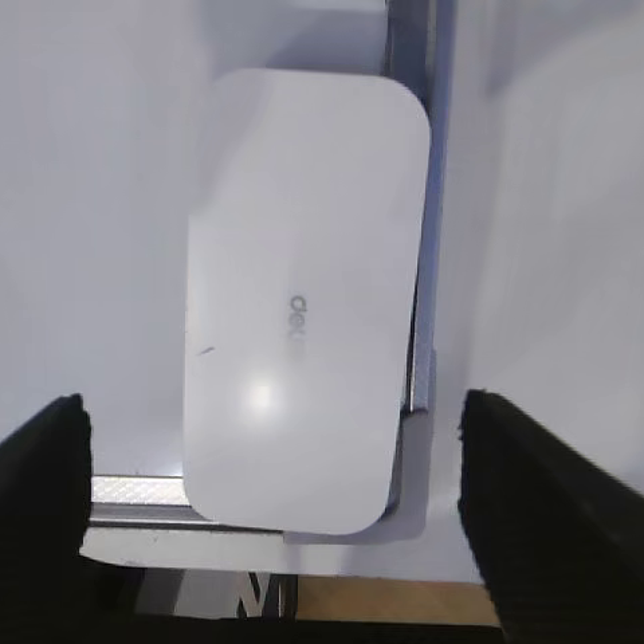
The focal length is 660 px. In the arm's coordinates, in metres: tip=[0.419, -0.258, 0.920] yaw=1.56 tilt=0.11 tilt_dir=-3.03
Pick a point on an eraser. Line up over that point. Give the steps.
Eraser: at (297, 289)
Going straight down, the gripper lands at: (271, 323)
Gap right in the picture ≈ 0.007 m
Gap up in the picture ≈ 0.009 m
Picture right, in the arm's axes = (cos(yaw), sin(yaw)) = (cos(1.56), sin(1.56)) = (0.011, 1.000)
Picture up, in the arm's axes = (-sin(yaw), cos(yaw)) = (-1.000, 0.011)
Move = gap right · picture right + gap up · picture up = 0.007 · (0.011, 1.000) + 0.009 · (-1.000, 0.011) = (-0.009, 0.007) m
Target = tip + move = (0.419, -0.258) + (-0.009, 0.007) = (0.410, -0.251) m
Distance to move = √((-0.009)² + 0.007²) = 0.011 m
Already lined up (within 0.02 m)? 0.011 < 0.02, so yes
